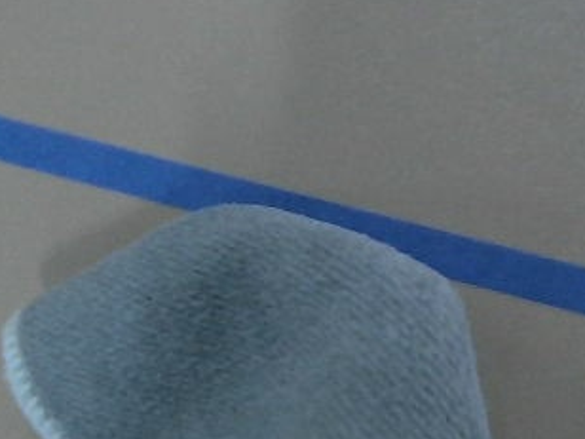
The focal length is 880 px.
camera to the spot at (8, 114) distance pls
Answer in cm. Number only.

21.3

43 centimeters — is the spot at (371, 114) closer than that to the camera? Reply YES or NO.

YES

How far is it from the spot at (416, 149) over to the spot at (386, 419)? Answer in cm. Number only.

5.8

What is the depth value of the spot at (386, 419)? Answer in cm. Number only.

16.6

How far does the spot at (150, 348) sit from the spot at (566, 382)? Answer in cm. Number only.

8.9

